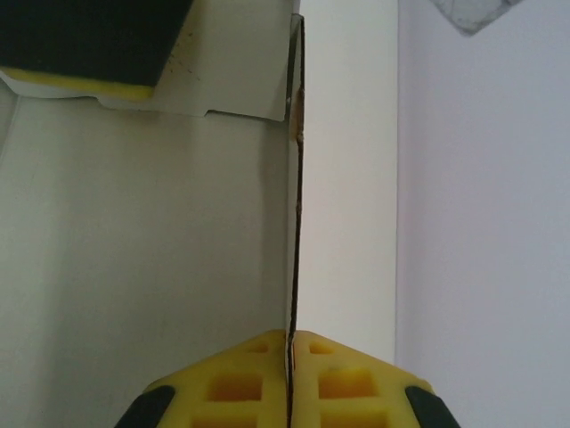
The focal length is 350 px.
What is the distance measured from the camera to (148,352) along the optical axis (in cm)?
11.2

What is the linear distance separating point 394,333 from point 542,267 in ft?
0.705

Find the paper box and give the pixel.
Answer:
(348, 177)

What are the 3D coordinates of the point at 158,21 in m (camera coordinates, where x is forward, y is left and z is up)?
(0.072, 0.027, 0.040)

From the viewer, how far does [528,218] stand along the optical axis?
457mm

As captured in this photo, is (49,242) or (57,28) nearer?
(57,28)

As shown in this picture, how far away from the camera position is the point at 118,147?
12.5cm

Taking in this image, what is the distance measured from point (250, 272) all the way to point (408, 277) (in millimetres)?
498

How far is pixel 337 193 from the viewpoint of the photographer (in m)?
0.373

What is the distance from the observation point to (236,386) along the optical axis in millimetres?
72

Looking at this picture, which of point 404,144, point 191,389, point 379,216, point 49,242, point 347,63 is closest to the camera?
point 191,389

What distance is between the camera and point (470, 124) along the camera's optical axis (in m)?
0.503

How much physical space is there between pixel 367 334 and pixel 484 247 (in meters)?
0.216

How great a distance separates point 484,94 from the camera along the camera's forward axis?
0.490 meters

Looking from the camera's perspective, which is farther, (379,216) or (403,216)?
(403,216)

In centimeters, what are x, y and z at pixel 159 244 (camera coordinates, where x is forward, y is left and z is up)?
(12.0, 4.4, -1.1)

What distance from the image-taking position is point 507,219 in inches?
18.65

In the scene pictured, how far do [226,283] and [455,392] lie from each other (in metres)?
0.545
